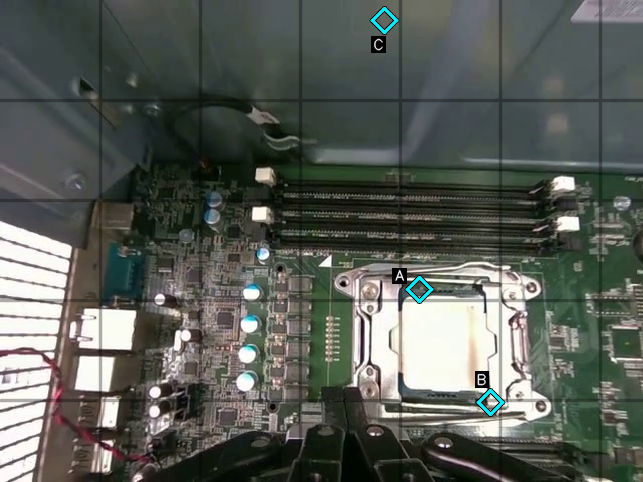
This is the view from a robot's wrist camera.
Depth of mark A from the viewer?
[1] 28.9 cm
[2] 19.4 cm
2

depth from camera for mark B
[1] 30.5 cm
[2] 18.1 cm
2

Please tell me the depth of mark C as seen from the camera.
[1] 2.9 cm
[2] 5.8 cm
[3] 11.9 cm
3

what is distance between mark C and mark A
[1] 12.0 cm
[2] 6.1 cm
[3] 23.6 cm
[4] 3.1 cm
1

